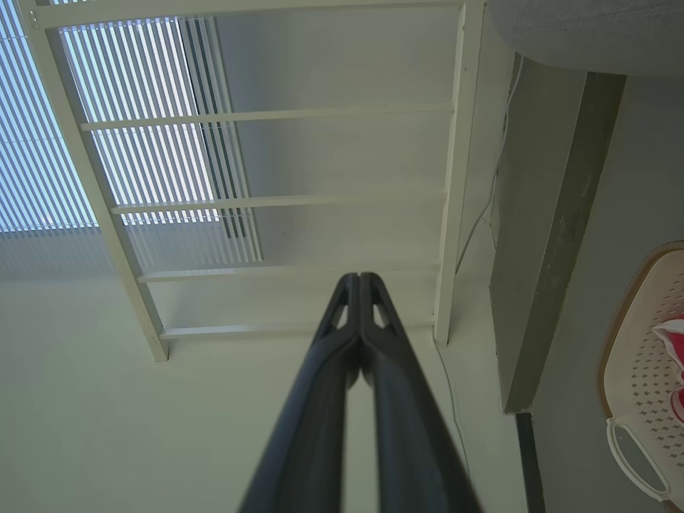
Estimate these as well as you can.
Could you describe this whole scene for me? The view looks turned on its side, showing a room with a pale wall, a white railing-like frame and a window with slatted blinds. Dark gripper fingers point in from the bottom edge. On the right is a light-coloured basket with something red and white inside, and a thin cable runs along the wall.
which is deeper the surface at (196,449) or the basket seen at (641,370)
Reply in plain English. The surface at (196,449) sits farther back.
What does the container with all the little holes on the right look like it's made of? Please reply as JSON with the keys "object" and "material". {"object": "perforated basket", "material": "plastic"}
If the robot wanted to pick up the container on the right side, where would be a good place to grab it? By its looped handle
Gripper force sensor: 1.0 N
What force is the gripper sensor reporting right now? 1.0 N
